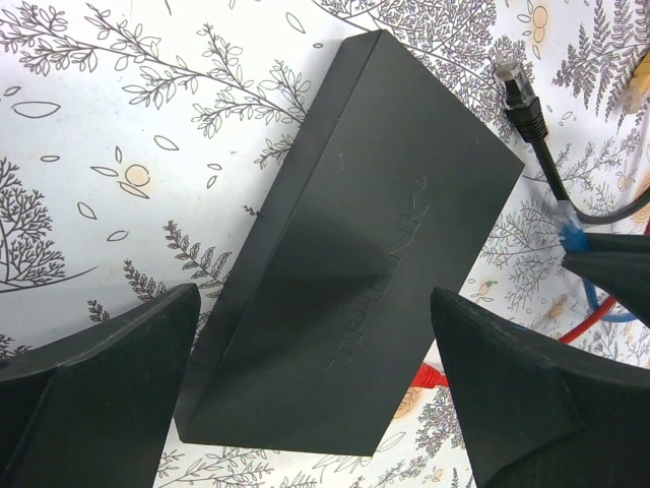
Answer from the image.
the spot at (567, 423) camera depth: 0.069m.
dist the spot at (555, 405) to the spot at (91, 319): 0.139m.
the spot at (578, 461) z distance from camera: 0.068m.
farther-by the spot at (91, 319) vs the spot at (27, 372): 0.070m.
